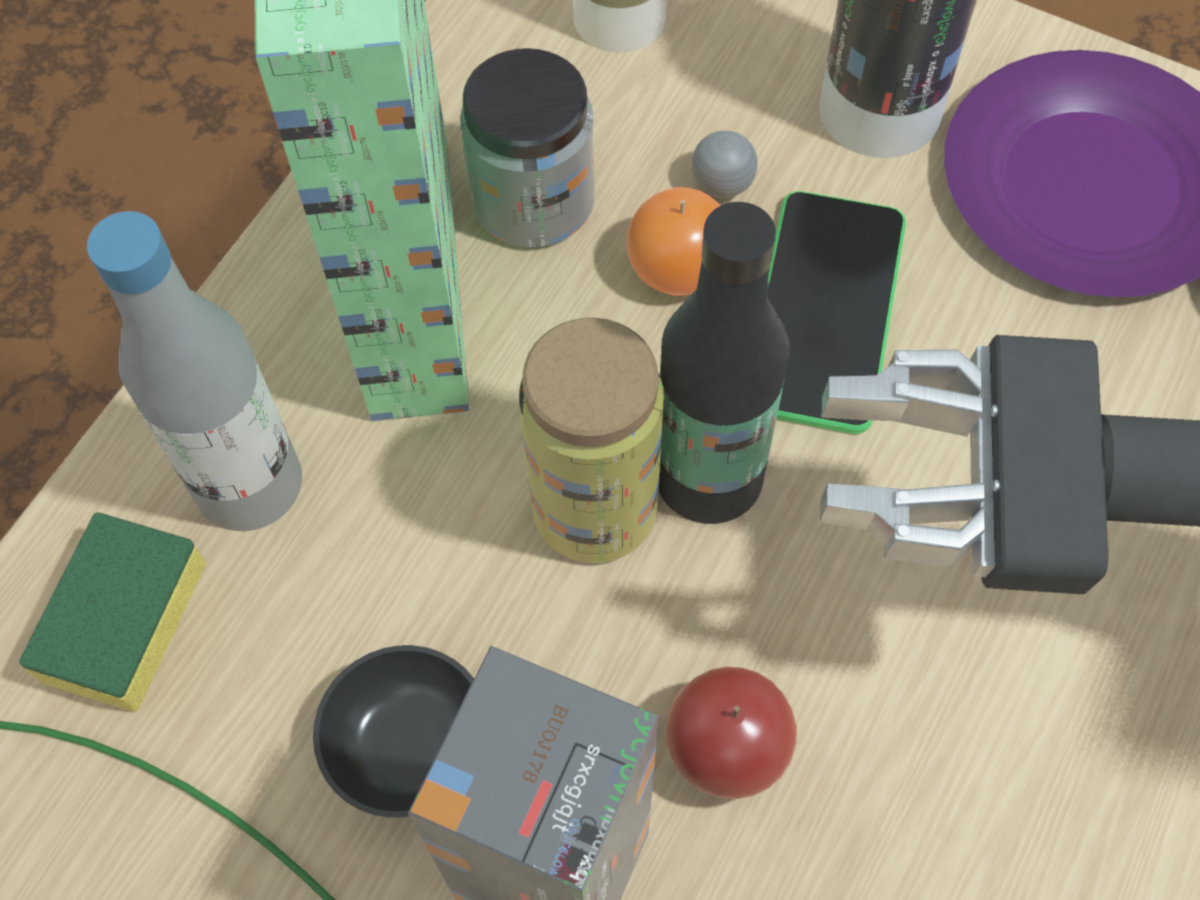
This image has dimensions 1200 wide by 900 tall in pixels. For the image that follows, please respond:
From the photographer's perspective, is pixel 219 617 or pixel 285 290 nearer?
pixel 219 617

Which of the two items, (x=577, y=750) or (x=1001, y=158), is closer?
(x=577, y=750)

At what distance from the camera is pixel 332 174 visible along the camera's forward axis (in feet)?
2.101

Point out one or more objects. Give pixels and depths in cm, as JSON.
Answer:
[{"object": "plate", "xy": [1082, 171], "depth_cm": 90.7}]

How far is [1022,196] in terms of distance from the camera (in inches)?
35.41

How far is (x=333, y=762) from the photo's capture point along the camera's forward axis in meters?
0.736

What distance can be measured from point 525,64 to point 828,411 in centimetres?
29.6

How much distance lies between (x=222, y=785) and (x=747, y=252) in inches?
14.88

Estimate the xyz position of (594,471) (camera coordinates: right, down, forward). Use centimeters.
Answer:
(-0.3, 1.0, 69.4)

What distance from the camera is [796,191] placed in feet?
2.948

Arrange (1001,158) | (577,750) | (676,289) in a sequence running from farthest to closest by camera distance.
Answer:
(1001,158), (676,289), (577,750)

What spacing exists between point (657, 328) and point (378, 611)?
0.229m

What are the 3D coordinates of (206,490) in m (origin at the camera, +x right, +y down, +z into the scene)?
(-0.202, 0.021, 0.766)

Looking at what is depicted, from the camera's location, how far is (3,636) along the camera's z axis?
786 mm

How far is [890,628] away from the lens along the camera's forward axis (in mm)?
782

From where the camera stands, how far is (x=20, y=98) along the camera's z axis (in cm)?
187.0

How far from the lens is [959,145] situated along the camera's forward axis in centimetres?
90.5

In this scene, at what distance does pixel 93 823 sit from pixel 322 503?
0.200m
